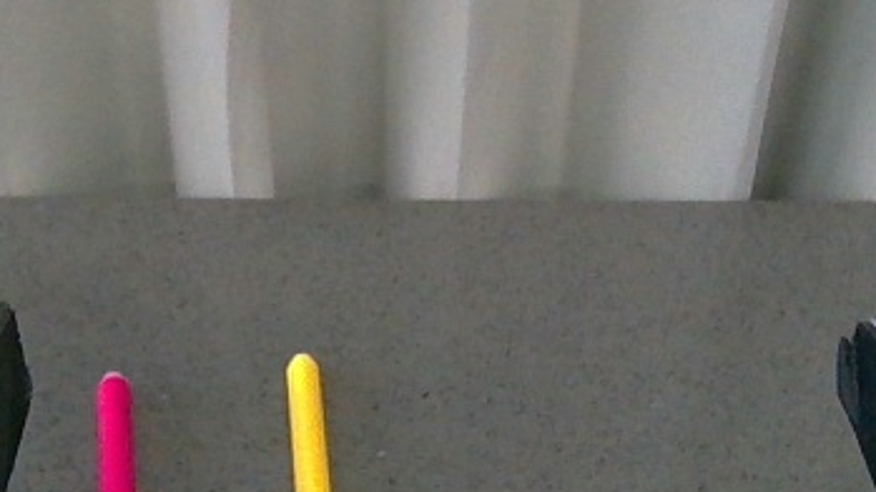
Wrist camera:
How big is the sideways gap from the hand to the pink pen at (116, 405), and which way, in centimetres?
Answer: Something like 11 centimetres to the left.
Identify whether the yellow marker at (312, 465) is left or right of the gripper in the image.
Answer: Easy: left.
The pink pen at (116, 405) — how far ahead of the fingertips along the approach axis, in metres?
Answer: About 0.27 metres, forward only.
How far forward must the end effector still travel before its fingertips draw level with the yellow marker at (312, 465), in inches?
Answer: 9 inches forward.
